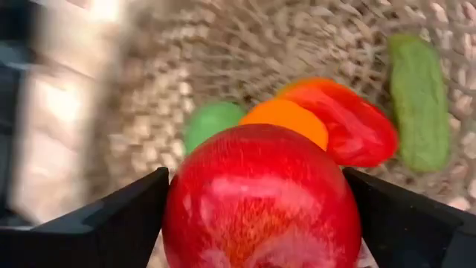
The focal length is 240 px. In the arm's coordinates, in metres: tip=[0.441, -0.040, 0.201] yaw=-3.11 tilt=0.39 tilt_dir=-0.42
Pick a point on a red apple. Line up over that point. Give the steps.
Red apple: at (262, 200)
Going straight down, the gripper lands at: (259, 176)
Offset right in the image: about 0.010 m
Offset up in the image: about 0.005 m (measured parallel to the ground, though from here the point appears below the landing spot)
Image right, in the arm's axes = (cos(yaw), sin(yaw)) = (cos(-3.11), sin(-3.11)) = (-1.000, -0.032)
Image up, in the arm's axes = (-sin(yaw), cos(yaw)) = (0.032, -1.000)
Move = offset right * image right + offset up * image up = 0.010 * (-1.000, -0.032) + 0.005 * (0.032, -1.000) = (-0.010, -0.005) m
Goal = tip + move = (0.441, -0.040) + (-0.010, -0.005) = (0.431, -0.045) m
Length of the move = sqrt((-0.010)^2 + (-0.005)^2) = 0.011 m
Already lined up (within 0.02 m)? 0.011 < 0.02, so yes
